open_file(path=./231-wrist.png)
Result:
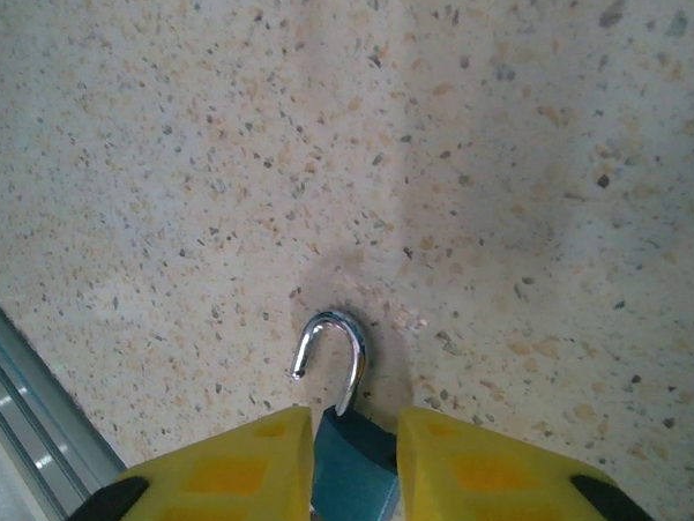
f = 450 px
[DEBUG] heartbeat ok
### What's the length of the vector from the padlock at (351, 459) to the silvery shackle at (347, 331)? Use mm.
About 29 millimetres.

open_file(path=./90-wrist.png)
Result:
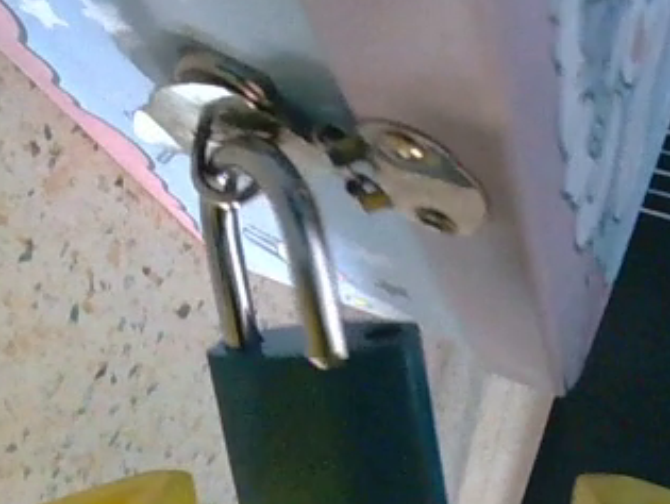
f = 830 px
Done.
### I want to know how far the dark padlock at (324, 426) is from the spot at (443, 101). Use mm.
About 39 millimetres.

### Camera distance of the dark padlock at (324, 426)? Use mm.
About 93 millimetres.

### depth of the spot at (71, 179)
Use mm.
About 130 millimetres.

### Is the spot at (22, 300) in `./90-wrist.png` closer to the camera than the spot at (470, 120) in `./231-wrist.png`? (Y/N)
N.

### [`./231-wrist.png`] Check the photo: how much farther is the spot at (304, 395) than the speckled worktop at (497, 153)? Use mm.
About 36 millimetres.

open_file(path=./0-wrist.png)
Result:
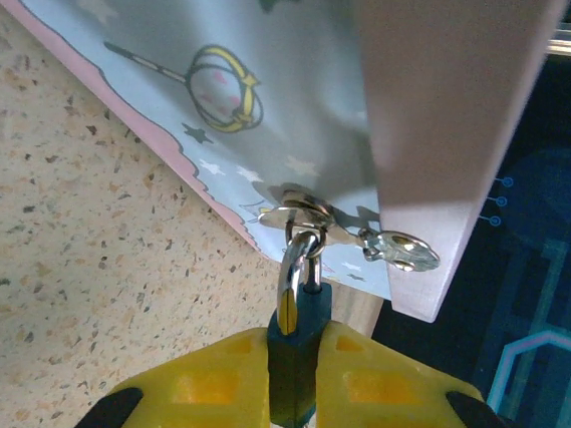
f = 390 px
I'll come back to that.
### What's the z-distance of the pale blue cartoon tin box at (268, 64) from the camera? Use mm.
About 53 millimetres.

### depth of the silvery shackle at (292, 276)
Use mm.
About 83 millimetres.

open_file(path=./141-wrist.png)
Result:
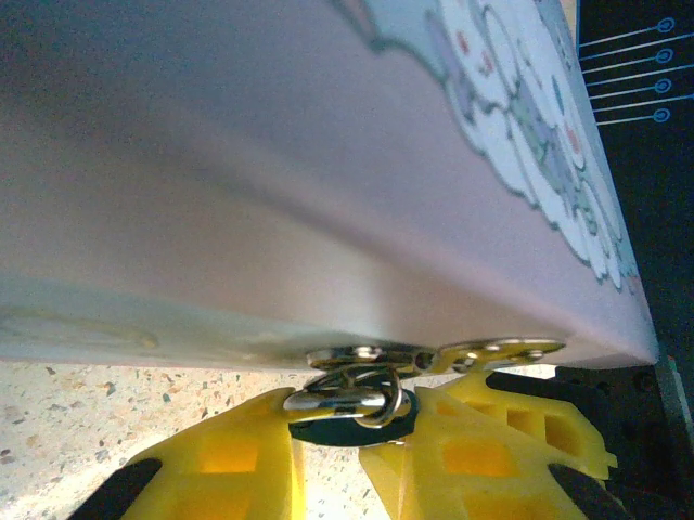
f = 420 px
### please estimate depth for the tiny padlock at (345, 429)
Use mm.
About 81 millimetres.

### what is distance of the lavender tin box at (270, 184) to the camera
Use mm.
About 33 millimetres.

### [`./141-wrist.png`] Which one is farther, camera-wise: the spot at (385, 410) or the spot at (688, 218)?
The spot at (688, 218).

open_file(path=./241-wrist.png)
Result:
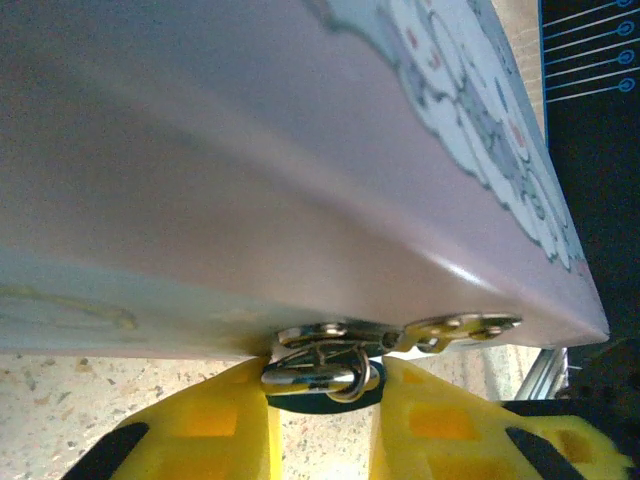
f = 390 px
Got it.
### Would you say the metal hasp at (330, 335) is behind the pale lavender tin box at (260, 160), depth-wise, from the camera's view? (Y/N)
Y.

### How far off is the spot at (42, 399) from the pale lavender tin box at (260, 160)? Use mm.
About 105 millimetres.

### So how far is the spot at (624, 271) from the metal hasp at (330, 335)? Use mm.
About 664 millimetres.

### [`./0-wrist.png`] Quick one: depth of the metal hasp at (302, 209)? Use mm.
About 85 millimetres.

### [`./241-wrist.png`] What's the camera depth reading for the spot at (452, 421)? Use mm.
About 69 millimetres.

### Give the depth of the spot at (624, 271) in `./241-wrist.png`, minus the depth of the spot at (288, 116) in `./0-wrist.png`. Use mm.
505 millimetres.

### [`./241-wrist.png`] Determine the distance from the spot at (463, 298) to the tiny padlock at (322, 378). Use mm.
About 30 millimetres.

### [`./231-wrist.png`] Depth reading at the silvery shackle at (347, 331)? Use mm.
About 111 millimetres.

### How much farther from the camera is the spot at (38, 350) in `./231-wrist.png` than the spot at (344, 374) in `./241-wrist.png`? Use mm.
147 millimetres.

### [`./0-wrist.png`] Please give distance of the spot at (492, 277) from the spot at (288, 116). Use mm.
About 712 millimetres.

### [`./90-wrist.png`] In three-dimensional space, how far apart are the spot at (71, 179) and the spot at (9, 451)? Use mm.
About 45 millimetres.

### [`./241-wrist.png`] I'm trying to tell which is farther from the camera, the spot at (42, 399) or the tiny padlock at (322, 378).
The spot at (42, 399).

